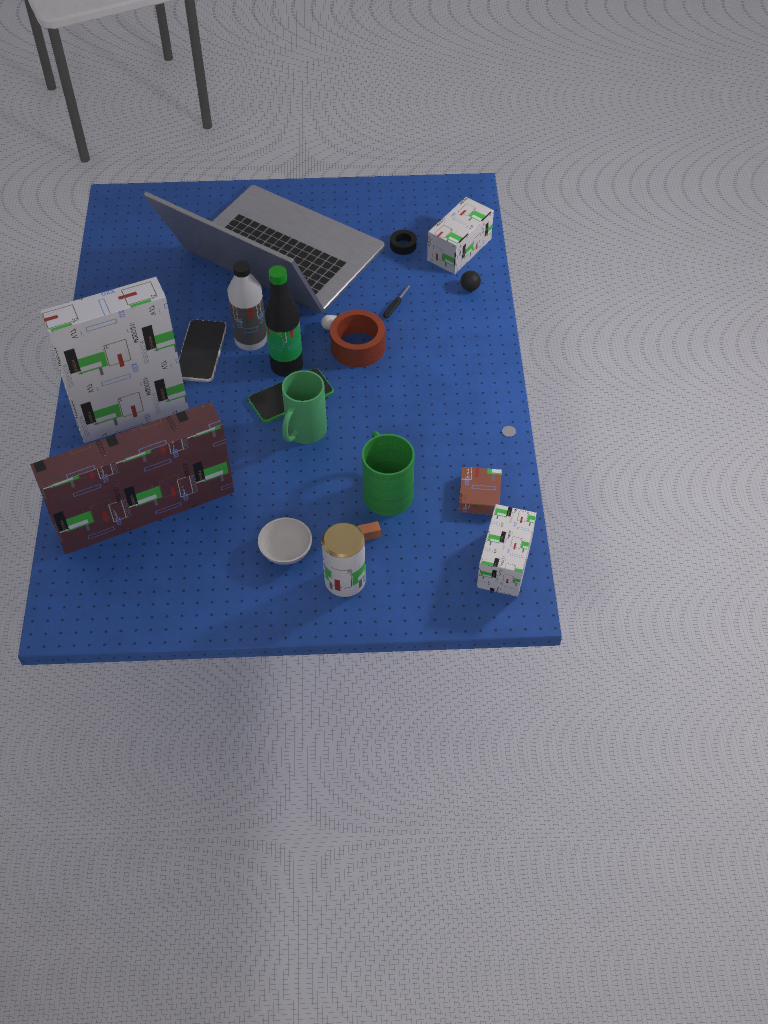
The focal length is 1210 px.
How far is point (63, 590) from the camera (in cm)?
195.4
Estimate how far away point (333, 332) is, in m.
2.222
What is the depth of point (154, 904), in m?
2.289
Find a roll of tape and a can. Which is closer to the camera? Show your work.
Roll of tape: pixel (357, 351), depth ≈ 220.1 cm
Can: pixel (344, 559), depth ≈ 185.2 cm
Compare the depths: 185.2 < 220.1
Answer: can
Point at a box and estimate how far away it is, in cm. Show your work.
Position in the image: (506, 550)
Endpoints: (495, 591), (516, 508)
Span in the image = √((516 − 495)² + (591 − 508)²) = 86 px
Physical span ≈ 13.8 cm
Distance from the camera = focal length × physical span / span in the image = 1210 × 13.8 / 86 = 194.2 cm
